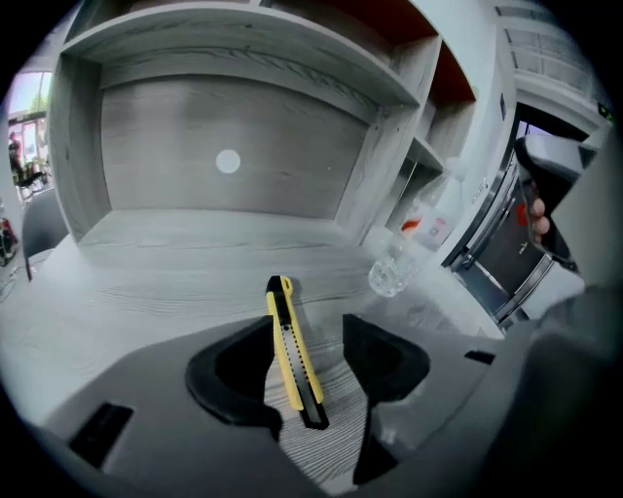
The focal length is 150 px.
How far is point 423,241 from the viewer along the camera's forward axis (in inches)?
6.28

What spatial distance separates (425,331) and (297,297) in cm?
22.4

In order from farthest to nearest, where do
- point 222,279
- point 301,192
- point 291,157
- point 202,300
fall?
1. point 301,192
2. point 291,157
3. point 222,279
4. point 202,300

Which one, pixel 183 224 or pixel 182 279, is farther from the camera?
pixel 183 224

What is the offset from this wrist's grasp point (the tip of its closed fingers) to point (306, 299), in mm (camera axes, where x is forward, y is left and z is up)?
(80, 14, -15)

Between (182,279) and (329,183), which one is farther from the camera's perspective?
(329,183)

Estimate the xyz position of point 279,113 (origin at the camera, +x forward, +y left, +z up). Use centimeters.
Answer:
(22.3, 6.1, 26.2)

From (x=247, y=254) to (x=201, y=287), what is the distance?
0.087 meters

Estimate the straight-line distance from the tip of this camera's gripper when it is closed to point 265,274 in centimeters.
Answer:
11.9

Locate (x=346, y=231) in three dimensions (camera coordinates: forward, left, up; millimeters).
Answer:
(383, -93, 42)

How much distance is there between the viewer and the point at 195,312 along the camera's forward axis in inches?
5.07

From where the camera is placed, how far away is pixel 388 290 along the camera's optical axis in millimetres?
220

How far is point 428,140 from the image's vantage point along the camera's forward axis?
1.128ft

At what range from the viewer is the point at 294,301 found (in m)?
0.182

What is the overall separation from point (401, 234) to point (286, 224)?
0.790ft

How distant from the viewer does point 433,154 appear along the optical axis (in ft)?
0.794

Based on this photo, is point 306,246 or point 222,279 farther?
point 306,246

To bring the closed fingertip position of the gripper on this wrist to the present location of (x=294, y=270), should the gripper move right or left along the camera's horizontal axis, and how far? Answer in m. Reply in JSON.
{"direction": "left", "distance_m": 0.034}

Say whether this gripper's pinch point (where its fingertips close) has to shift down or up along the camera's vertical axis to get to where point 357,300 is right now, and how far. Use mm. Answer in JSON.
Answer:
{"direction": "down", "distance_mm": 27}

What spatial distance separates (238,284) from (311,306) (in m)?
0.100

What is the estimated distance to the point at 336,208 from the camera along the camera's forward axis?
41.4cm

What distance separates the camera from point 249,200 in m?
0.321

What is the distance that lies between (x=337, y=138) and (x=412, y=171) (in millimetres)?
315

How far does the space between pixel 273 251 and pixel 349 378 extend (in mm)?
210

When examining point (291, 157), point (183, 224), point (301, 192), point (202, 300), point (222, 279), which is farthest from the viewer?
point (301, 192)

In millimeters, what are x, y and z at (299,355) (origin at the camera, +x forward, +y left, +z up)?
(115, 11, -97)

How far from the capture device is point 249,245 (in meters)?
0.241
